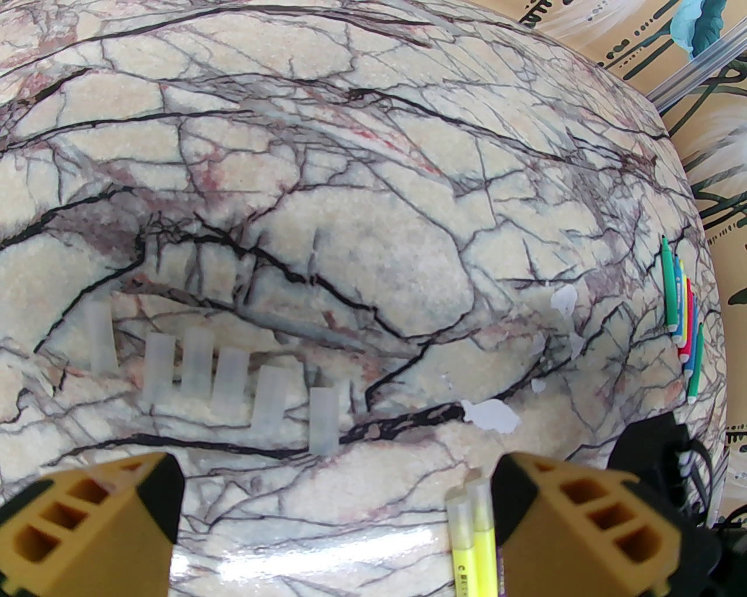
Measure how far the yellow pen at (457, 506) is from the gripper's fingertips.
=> 16.0 cm.
